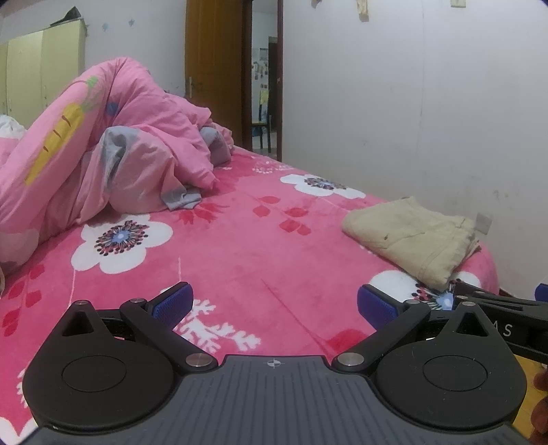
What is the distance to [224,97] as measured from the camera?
2.393m

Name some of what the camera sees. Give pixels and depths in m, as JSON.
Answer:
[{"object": "flowered bedspread", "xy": [240, 246], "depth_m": 0.472}, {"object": "pink quilt", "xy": [103, 151], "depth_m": 0.498}]

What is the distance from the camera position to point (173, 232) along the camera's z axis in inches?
20.37

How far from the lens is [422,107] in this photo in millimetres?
1052

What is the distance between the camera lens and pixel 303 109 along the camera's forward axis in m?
1.841

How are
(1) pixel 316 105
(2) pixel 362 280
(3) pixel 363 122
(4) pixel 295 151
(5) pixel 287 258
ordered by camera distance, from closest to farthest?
(2) pixel 362 280 → (5) pixel 287 258 → (3) pixel 363 122 → (1) pixel 316 105 → (4) pixel 295 151

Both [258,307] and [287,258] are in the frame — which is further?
[287,258]

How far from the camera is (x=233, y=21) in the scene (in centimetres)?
208.8

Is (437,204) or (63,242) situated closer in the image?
(63,242)

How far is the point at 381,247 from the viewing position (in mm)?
414

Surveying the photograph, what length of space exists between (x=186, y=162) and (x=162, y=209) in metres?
0.135

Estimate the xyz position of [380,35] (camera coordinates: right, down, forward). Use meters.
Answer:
(0.603, -1.084, 1.077)

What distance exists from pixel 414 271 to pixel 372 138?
1.240m

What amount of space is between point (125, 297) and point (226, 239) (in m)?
0.226

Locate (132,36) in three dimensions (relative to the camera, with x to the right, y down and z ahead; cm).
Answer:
(-140.0, -185.6, 170.8)

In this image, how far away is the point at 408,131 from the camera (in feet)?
3.836

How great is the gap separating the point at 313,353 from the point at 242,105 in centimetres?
287.9

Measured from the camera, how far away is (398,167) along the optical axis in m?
1.294
